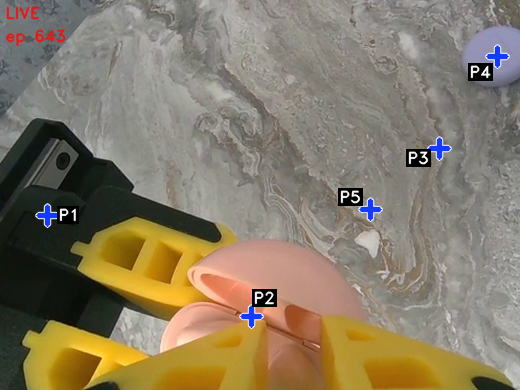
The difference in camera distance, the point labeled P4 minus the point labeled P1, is 0.175 m.
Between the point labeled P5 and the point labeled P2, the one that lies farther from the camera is the point labeled P5.
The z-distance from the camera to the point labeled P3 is 0.312 m.
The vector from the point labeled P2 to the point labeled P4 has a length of 0.296 m.
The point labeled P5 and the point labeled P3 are 0.072 m apart.
